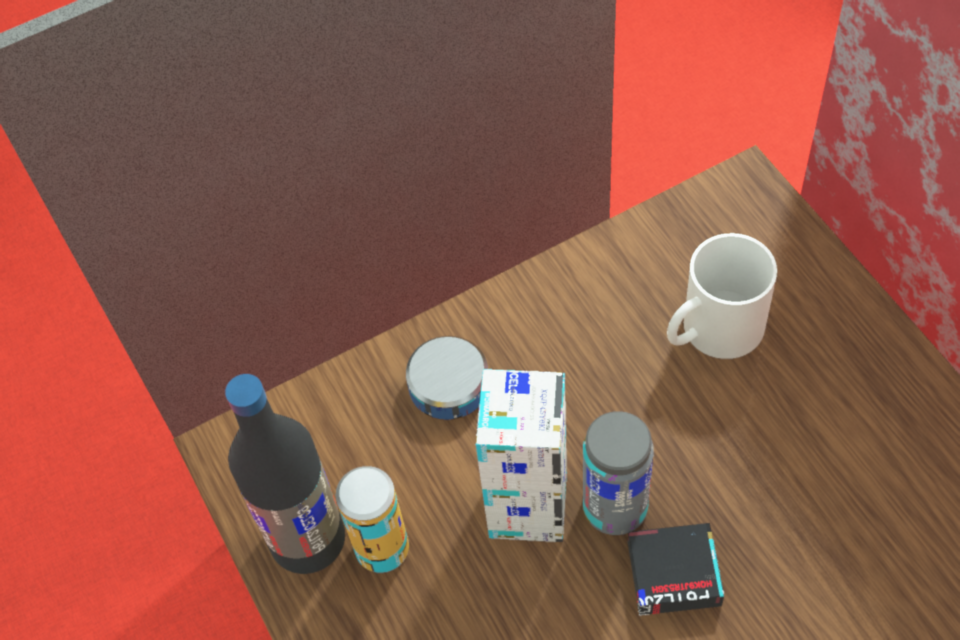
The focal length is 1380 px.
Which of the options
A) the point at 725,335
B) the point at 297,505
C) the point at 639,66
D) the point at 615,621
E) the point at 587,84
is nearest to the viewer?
the point at 297,505

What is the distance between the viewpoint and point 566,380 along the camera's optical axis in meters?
1.436

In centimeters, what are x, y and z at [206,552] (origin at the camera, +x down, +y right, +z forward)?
(40.1, -47.1, 237.1)

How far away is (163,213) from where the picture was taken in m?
1.644

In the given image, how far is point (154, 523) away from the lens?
2.406m

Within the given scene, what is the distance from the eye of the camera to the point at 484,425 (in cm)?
118.4

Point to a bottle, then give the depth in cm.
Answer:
(283, 481), 117.9 cm

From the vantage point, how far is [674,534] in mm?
1308

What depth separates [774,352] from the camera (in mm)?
1438

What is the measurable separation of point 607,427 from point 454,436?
0.222 metres

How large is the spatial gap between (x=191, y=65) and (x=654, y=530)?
0.698m

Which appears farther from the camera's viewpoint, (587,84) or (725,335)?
(587,84)

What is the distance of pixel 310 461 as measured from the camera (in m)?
1.194

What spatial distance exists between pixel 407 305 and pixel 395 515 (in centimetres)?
83.8

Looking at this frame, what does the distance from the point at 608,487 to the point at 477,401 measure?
0.698ft

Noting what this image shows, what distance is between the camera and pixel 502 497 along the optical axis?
49.72 inches

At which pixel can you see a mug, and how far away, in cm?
[731, 281], 146.0 cm

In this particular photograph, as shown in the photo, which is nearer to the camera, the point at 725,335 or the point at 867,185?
the point at 725,335

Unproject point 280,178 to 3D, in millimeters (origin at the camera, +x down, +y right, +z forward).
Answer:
(-175, -247, 1704)
